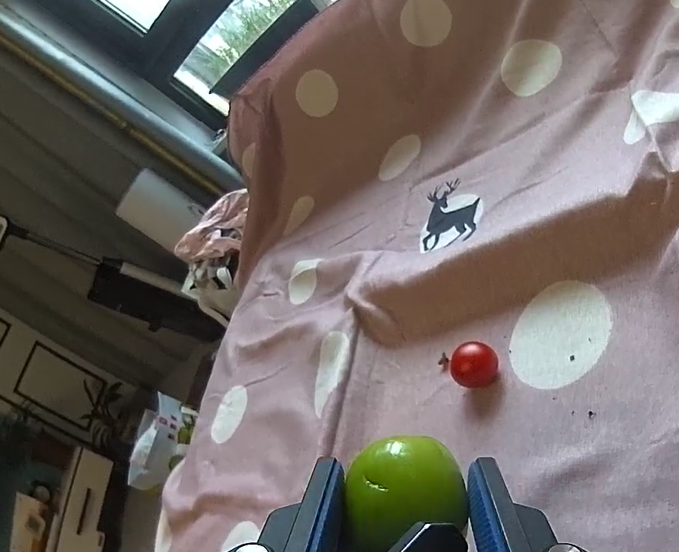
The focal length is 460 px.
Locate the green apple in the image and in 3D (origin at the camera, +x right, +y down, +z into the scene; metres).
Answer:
(405, 497), at (0.015, 0.051, 0.096)

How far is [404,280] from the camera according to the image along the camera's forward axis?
13.04 inches

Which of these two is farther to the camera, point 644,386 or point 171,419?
point 171,419

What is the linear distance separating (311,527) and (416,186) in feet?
1.367

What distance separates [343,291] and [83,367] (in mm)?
2259

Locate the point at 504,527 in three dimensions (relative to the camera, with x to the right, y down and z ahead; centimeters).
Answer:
(3.2, 4.9, 7.5)

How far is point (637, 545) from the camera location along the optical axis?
0.133 meters

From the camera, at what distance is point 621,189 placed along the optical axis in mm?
221

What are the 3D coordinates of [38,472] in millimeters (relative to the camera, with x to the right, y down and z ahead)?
(-1496, 839, 1697)

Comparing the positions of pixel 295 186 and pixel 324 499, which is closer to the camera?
pixel 324 499

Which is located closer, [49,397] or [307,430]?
[307,430]

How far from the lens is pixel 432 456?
0.103 m

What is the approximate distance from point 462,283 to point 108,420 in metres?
2.314

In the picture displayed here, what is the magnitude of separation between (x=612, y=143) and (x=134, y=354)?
2225mm

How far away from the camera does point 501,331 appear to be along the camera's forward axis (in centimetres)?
27.4

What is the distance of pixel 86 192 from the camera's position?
134.1 centimetres

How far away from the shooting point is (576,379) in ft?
0.696

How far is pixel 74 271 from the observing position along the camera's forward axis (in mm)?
1697
